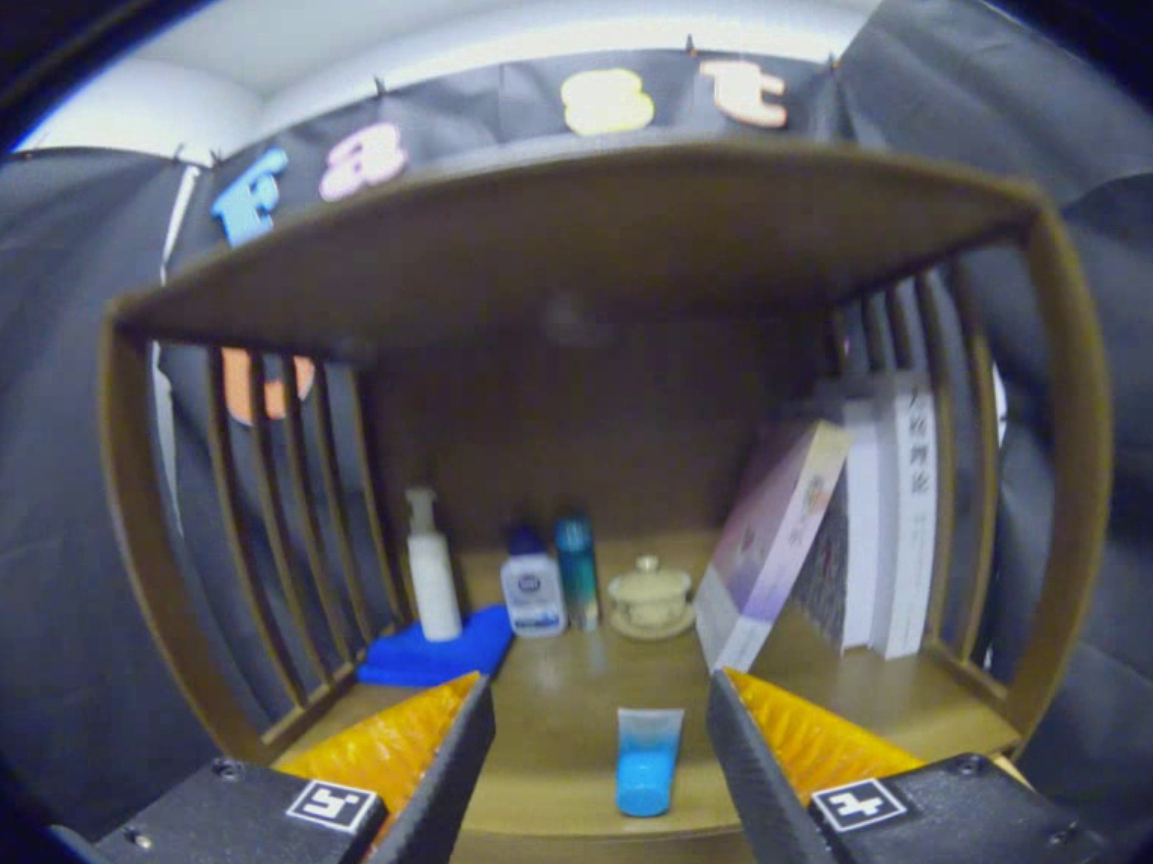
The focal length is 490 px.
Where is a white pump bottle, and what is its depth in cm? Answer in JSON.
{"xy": [432, 568], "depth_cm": 47.8}
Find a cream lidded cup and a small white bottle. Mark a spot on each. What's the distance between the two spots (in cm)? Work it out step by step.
Cream lidded cup: at (652, 598), depth: about 44.3 cm
Small white bottle: at (532, 583), depth: about 48.0 cm
Difference across the image: about 11.7 cm
Depth difference = 48.0 - 44.3 = 3.7 cm
Total distance = sqrt(difference across the image^2 + depth difference^2) = sqrt(11.7^2 + 3.7^2) = 12.3 cm
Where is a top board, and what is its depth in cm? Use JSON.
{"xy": [596, 239], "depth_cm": 25.6}
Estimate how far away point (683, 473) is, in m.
0.509
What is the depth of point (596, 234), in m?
0.250
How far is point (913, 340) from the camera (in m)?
0.316
